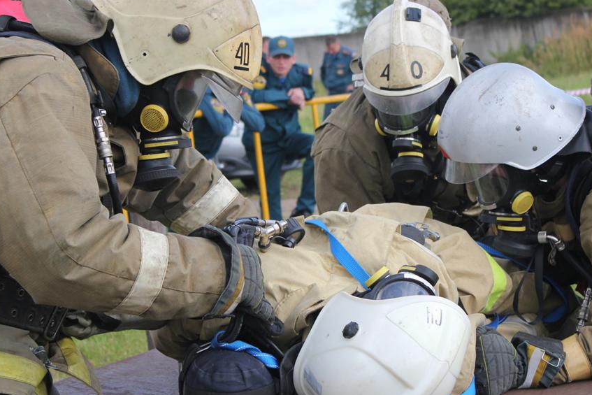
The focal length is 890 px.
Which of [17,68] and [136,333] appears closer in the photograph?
[17,68]

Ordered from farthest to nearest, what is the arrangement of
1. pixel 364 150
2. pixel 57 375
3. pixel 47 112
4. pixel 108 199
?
pixel 57 375, pixel 364 150, pixel 108 199, pixel 47 112

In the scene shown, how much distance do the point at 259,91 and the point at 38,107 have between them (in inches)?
278

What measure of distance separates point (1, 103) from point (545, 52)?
57.6 ft

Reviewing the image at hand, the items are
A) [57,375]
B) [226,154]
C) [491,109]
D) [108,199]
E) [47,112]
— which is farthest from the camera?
[226,154]

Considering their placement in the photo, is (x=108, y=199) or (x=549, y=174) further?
(x=549, y=174)

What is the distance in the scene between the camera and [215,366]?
2.54 metres

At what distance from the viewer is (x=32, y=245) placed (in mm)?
2231

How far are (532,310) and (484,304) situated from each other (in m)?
0.39

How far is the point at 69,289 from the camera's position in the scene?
90.4 inches

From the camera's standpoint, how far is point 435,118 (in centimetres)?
396

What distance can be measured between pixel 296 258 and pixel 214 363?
464 mm

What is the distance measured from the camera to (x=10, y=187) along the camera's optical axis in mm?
2208

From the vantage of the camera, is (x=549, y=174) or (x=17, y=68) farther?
(x=549, y=174)

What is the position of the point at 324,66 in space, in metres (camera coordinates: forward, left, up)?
(14.41, -0.47, 2.14)

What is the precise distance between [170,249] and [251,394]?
0.46 metres

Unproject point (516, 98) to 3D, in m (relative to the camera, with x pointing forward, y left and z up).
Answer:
(3.20, -0.80, 0.36)

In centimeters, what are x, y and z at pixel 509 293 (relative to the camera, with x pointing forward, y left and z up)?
(328, -79, -36)

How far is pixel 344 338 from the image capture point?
240 centimetres

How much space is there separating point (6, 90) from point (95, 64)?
0.38 metres

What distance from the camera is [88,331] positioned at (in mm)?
2879

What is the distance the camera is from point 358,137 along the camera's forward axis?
13.8 feet

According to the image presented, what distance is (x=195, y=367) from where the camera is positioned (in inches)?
102
